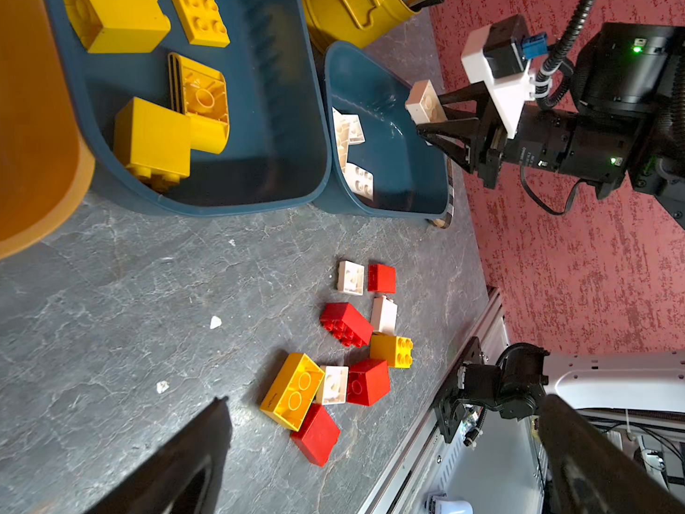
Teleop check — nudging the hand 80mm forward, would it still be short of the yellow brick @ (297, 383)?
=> yes
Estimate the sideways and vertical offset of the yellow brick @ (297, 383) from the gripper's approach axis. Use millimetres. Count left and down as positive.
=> [73, 139]
